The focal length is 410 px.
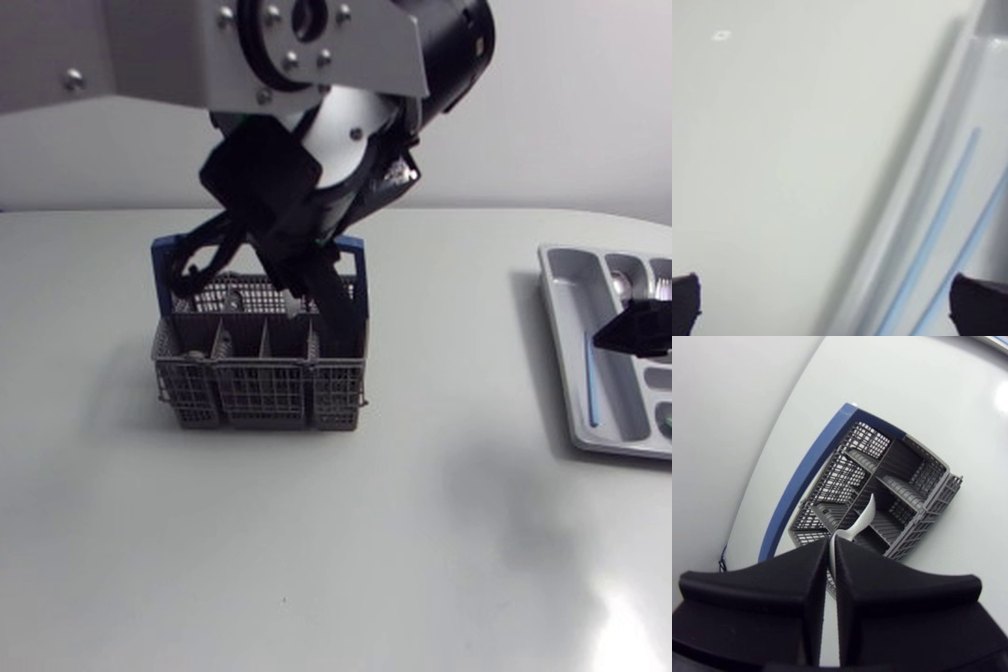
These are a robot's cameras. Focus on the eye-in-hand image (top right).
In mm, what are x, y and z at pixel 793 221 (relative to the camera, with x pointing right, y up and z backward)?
(-32, -37, -279)

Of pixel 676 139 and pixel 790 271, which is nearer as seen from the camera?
pixel 790 271

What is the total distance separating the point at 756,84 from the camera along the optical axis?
1.184ft

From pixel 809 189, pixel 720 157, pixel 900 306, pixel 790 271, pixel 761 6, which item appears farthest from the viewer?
pixel 761 6

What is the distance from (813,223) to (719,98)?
162 mm

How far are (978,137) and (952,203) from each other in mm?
60

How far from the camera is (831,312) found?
24.0 cm

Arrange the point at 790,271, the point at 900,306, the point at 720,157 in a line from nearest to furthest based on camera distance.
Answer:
the point at 900,306 < the point at 790,271 < the point at 720,157

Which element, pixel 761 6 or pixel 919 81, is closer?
pixel 919 81

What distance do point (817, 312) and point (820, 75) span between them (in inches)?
8.07

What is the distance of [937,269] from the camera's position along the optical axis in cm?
24.2

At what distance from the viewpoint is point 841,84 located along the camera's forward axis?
0.342m

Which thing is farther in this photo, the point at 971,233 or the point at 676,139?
the point at 676,139

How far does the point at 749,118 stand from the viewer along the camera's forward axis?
1.110 feet

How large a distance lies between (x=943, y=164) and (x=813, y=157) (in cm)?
9.7

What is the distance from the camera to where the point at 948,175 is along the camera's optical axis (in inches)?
10.82

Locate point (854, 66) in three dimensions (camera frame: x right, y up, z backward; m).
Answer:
(0.013, 0.090, -0.352)

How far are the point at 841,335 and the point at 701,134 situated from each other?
0.222 metres

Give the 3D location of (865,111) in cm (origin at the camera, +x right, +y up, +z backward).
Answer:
(2.0, 4.6, -32.2)

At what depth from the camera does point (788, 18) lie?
41.1cm

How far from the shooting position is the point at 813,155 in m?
0.306

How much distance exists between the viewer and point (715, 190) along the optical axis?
30.4 centimetres

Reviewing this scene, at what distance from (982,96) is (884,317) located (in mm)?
188
